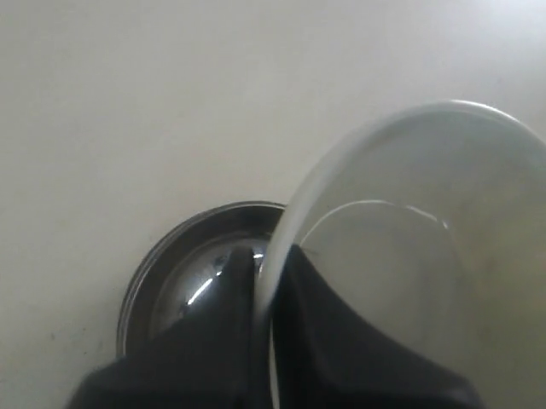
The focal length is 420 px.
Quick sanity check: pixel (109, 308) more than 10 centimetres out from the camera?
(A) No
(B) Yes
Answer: (B) Yes
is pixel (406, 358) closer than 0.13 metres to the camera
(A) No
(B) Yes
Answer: (B) Yes
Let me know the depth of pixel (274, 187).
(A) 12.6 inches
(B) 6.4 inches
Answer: (A) 12.6 inches
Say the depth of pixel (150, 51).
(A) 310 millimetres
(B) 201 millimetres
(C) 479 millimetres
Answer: (A) 310 millimetres
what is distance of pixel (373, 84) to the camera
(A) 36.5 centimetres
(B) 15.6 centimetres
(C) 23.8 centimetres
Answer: (A) 36.5 centimetres
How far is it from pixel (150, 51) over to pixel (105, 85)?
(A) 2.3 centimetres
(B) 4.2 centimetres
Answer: (B) 4.2 centimetres
